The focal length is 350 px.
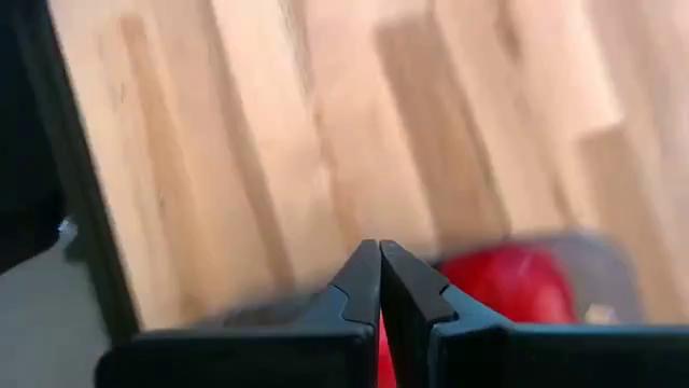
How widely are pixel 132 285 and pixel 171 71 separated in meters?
0.130

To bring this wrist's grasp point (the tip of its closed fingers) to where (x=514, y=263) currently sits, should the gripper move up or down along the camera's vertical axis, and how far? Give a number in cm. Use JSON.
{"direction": "down", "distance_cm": 2.1}

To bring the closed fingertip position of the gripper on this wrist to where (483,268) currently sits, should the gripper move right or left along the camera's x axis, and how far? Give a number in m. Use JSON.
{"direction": "right", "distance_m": 0.067}

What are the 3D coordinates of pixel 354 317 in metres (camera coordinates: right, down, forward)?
(0.001, 0.021, 0.061)

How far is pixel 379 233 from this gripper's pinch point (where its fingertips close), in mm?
100

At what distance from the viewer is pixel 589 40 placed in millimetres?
213

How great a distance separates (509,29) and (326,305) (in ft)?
0.711

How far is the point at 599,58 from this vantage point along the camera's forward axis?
0.697 ft

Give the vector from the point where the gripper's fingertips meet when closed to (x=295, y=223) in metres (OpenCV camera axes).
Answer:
(-0.043, -0.002, 0.100)

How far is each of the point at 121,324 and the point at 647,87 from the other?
349 millimetres

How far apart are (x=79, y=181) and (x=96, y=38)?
3.44 inches

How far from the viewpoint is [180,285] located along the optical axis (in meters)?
0.208

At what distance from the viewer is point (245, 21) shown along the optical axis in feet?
0.692

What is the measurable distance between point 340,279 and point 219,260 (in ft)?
0.505

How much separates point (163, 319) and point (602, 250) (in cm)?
26.7

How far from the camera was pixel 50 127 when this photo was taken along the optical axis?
0.680 ft

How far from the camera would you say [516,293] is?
0.198 m

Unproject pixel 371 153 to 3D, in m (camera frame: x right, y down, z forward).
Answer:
(0.013, -0.025, 0.210)

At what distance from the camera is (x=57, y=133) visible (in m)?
0.207

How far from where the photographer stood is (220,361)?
3.5 centimetres

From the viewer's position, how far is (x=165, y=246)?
208 mm

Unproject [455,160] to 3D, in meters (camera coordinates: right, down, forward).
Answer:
(0.063, -0.021, 0.210)
